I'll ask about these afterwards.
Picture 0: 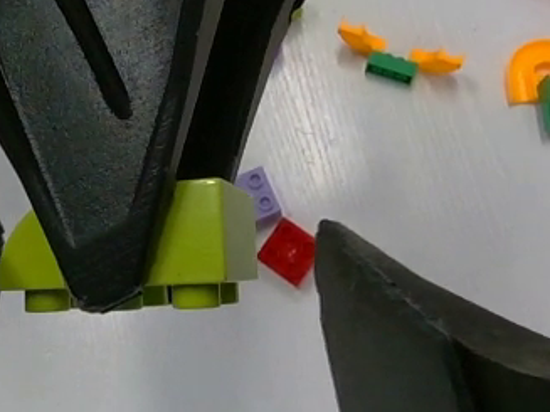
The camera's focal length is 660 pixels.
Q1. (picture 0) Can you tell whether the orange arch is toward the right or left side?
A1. right

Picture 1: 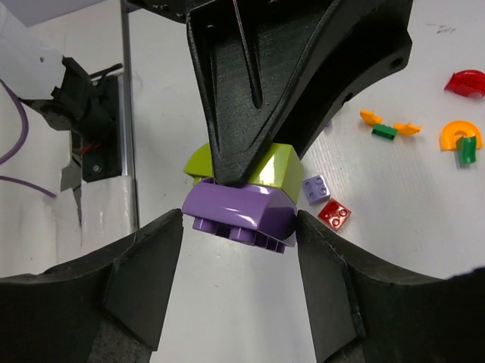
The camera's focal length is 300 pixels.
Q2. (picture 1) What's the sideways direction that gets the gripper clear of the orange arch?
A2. left

